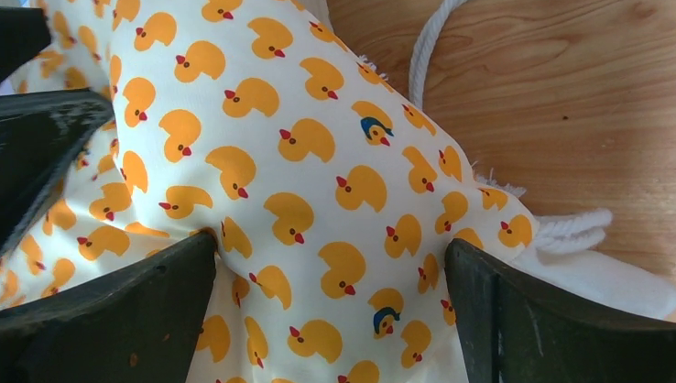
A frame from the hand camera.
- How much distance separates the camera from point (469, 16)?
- 22.7 centimetres
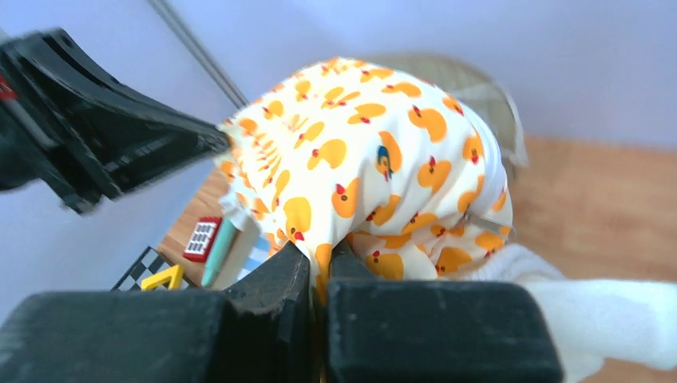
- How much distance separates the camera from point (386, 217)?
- 12.8 centimetres
